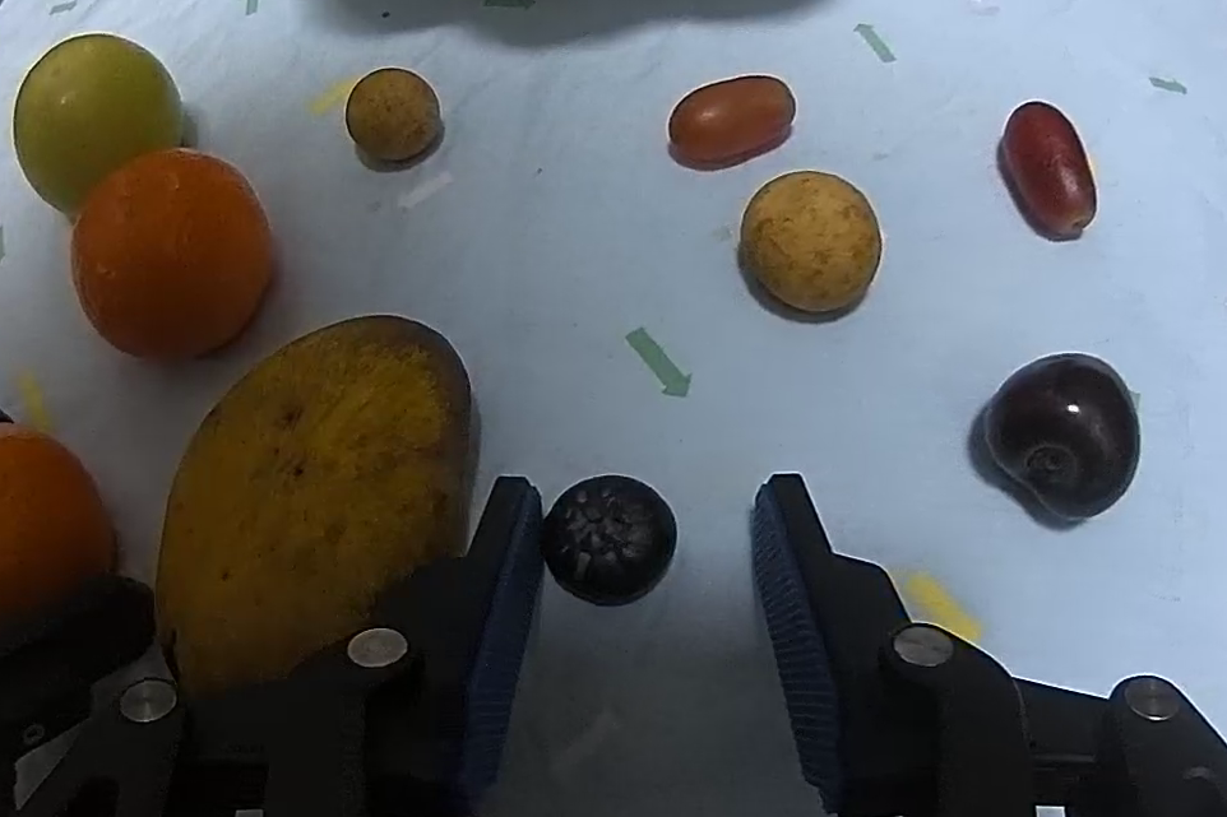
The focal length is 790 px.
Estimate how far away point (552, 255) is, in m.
0.161
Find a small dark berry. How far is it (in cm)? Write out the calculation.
Position in the image: (610, 541)
Edge pixels: (550, 511), (668, 570)
Apparent span = √((668 - 550)² + (570 - 511)²) = 132 px
Physical span ≈ 2.1 cm
Depth = focal length · physical span / apparent span = 790 · 2.1 / 132 = 12.6 cm
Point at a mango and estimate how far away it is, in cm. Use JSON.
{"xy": [316, 500], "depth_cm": 10.1}
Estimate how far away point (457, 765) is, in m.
0.063
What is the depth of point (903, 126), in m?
0.179
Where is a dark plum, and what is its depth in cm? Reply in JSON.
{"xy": [1063, 439], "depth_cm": 11.6}
